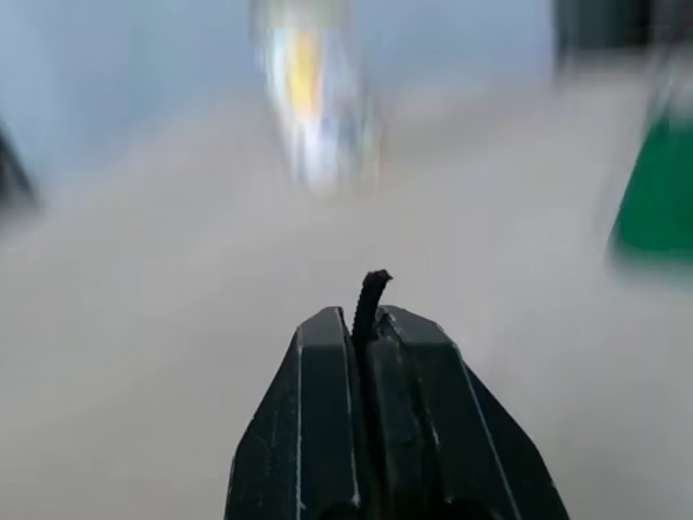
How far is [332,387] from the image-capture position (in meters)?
0.07

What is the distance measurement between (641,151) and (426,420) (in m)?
0.31

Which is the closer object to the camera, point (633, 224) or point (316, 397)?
point (316, 397)

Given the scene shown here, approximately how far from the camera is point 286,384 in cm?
7.0

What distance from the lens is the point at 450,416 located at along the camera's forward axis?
0.07 m

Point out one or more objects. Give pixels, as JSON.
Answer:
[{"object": "cord", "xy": [371, 291]}]

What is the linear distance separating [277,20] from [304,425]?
36.4cm

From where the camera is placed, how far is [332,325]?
82mm

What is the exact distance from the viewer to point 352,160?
404 mm

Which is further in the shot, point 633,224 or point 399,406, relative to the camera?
point 633,224

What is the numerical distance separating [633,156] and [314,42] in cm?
20.5

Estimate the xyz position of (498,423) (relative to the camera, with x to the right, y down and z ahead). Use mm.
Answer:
(18, 19, 66)

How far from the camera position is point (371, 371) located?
0.07 meters

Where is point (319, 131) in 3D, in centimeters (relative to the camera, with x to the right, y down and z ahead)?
(-2.0, -9.4, 40.5)

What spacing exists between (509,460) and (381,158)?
34.6 centimetres

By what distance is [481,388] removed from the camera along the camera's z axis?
6.9cm

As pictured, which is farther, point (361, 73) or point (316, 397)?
point (361, 73)

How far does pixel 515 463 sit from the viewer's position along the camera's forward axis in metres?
0.06
